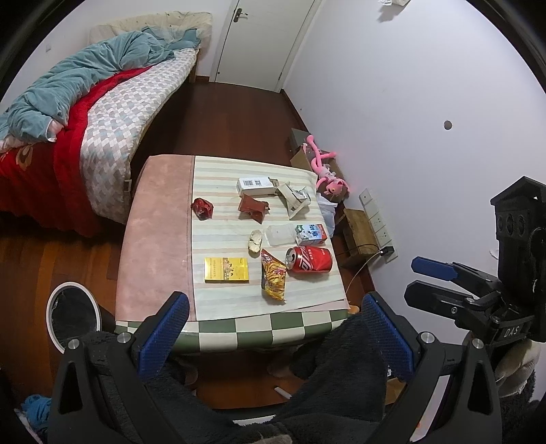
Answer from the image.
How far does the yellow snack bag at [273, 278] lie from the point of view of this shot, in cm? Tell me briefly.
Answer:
About 46.1 cm.
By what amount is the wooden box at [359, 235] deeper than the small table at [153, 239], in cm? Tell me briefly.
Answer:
Estimated 58.9 cm.
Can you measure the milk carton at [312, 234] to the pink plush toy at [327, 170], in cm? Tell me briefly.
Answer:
I get 77.6 cm.
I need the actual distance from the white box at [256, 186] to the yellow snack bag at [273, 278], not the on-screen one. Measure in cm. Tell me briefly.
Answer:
Estimated: 27.8 cm.
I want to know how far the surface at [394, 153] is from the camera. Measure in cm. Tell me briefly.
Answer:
I'd estimate 94.6 cm.
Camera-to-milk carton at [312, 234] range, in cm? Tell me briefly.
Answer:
Looks like 58.2 cm.
